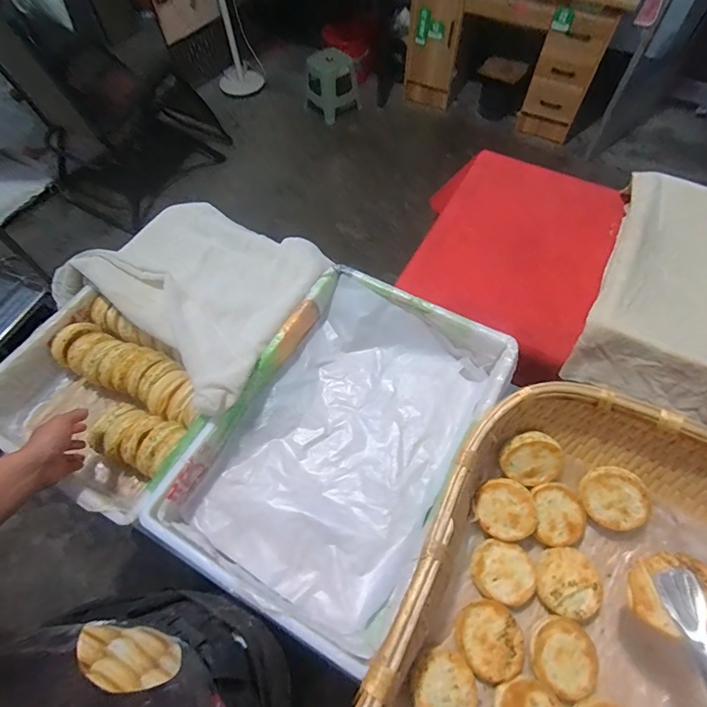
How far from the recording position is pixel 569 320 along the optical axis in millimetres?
1085

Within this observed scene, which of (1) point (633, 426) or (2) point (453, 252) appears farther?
(2) point (453, 252)

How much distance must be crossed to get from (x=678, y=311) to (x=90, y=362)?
1275mm

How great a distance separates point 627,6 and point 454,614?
9.150 ft

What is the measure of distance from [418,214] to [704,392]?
185.0 cm

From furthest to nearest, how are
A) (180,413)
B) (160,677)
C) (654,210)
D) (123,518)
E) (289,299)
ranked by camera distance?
(654,210) → (289,299) → (180,413) → (123,518) → (160,677)

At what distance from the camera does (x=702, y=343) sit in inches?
35.52

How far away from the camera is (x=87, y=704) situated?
10.39 inches

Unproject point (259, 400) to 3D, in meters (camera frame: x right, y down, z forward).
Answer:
(-0.181, 0.091, 0.793)

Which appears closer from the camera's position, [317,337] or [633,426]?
[633,426]

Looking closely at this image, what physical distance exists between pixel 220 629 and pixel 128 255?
75.9cm

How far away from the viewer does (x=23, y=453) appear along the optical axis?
555 millimetres

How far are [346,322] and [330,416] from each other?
208 millimetres

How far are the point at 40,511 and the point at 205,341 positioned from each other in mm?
1382

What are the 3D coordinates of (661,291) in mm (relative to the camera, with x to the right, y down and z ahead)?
(733, -147, 981)

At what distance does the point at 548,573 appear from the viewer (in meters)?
0.649

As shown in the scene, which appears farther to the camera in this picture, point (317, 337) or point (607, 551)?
point (317, 337)

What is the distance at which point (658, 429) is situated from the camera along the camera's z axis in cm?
60.9

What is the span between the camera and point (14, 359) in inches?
30.64

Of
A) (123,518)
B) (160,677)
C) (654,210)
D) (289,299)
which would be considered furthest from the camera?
(654,210)

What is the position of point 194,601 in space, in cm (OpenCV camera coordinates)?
(-20.1, 31.3, 52.1)

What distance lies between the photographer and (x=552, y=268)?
1.184 m

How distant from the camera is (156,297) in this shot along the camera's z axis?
84.0cm
